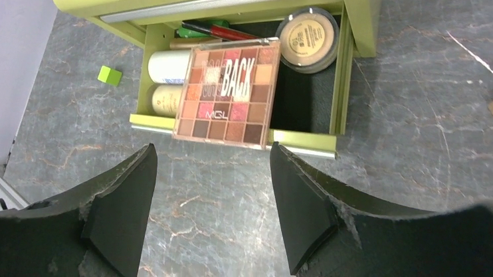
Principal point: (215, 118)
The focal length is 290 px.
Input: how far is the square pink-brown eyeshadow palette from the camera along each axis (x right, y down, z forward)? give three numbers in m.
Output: (0.014, -0.034, 0.283)
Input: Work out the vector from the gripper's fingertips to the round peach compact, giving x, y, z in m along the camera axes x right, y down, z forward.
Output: (0.091, -0.102, 0.128)
